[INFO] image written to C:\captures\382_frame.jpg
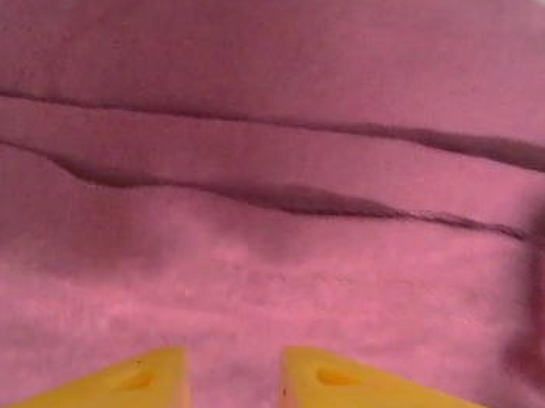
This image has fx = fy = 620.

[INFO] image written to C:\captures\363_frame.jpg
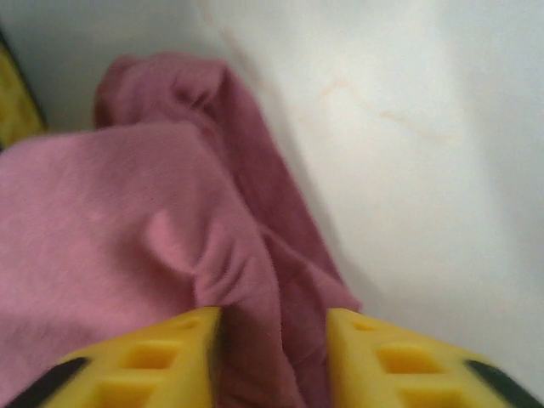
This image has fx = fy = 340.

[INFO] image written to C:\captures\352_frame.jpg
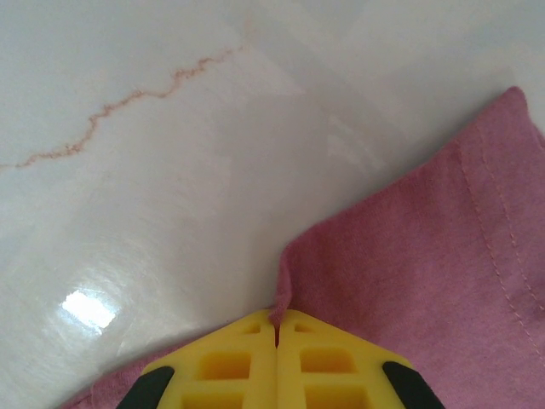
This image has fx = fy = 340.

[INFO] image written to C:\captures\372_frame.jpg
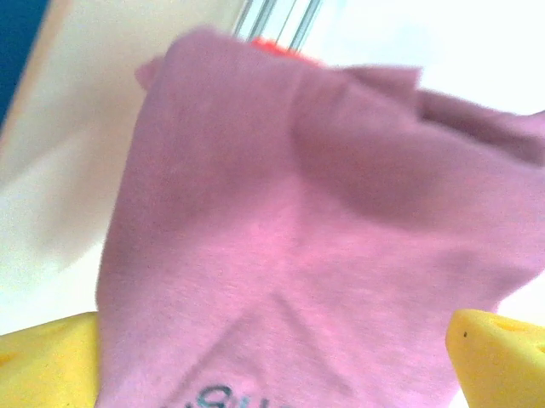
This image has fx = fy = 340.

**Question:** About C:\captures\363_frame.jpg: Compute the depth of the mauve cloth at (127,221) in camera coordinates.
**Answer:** 0.078 m

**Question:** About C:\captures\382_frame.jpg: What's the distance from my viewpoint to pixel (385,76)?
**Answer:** 0.121 m

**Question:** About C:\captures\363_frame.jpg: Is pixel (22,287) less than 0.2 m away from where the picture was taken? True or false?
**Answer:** true

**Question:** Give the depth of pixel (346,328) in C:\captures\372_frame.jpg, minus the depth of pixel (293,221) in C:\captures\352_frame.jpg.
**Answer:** 0.033 m

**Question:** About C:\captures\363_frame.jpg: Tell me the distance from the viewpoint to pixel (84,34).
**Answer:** 0.120 m

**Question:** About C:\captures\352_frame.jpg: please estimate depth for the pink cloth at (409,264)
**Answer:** 0.090 m

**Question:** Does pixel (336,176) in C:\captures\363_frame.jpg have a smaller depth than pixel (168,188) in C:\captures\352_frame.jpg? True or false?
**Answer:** false

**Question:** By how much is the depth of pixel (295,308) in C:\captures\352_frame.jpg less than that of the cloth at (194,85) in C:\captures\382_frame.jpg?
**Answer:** 0.021 m

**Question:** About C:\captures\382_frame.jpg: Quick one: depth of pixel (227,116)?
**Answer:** 0.117 m

